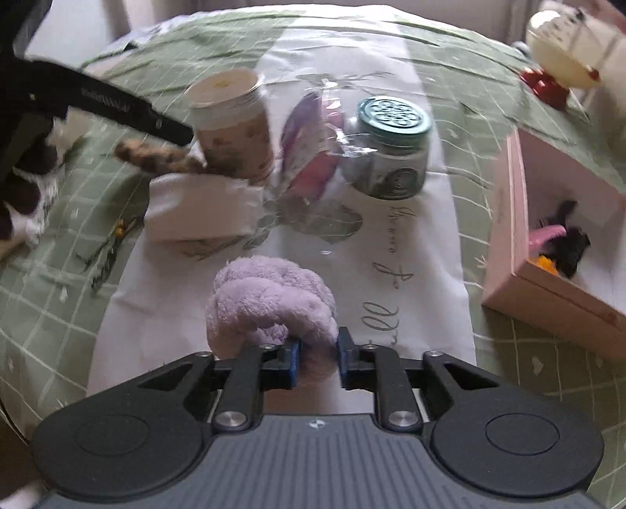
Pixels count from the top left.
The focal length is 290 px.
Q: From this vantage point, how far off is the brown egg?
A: No brown egg in view.
Q: i need the depth for point [172, 77]
A: About 0.432 m.
Q: Based on this photo, what's the distance between the bedspread at [430, 243] and point [132, 437]?
A: About 0.247 m.
Q: Compute the norm of the vector from the fluffy lilac scrunchie at [270, 305] to point [533, 283].
A: About 0.179 m.
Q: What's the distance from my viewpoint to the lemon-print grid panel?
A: Lemon-print grid panel not visible.
Q: Quick one: depth of point [245, 24]?
A: About 0.625 m.
